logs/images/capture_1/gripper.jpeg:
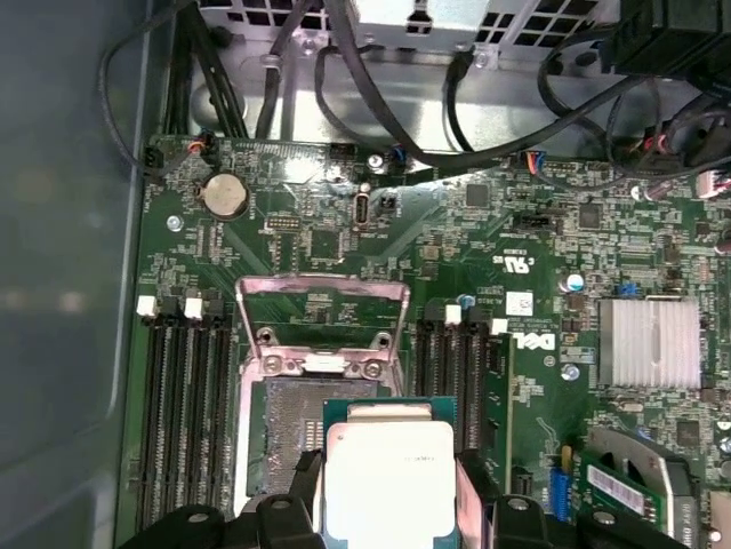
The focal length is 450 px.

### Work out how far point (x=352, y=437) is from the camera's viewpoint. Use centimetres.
14.8 cm

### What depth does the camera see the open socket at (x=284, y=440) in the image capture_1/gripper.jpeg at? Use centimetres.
20.7 cm

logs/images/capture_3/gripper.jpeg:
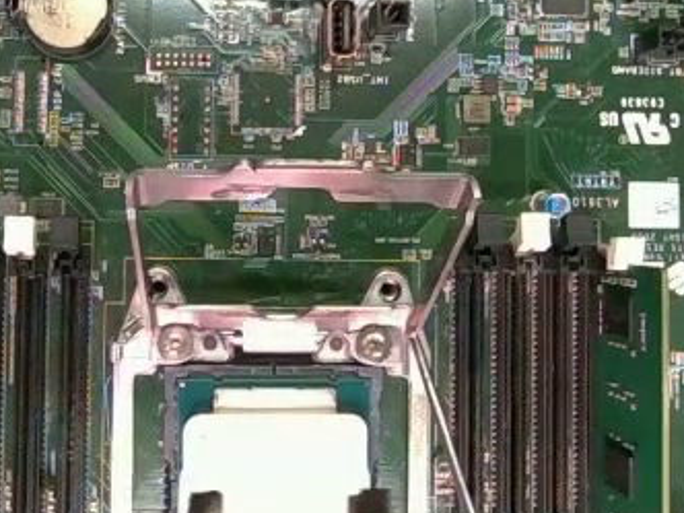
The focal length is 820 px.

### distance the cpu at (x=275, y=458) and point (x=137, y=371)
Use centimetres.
3.8 cm

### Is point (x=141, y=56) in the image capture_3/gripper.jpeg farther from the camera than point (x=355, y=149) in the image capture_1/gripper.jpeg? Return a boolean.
false

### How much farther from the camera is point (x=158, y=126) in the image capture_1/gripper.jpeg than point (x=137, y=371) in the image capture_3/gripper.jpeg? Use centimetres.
3.8 cm

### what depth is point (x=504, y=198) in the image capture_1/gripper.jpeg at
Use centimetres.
22.8 cm

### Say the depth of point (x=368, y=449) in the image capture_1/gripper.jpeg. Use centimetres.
14.7 cm

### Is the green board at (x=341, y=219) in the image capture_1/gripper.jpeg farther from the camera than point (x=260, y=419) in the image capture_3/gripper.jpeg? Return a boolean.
true

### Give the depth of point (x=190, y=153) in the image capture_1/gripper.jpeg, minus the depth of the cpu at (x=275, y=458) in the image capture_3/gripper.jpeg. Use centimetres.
2.9 cm

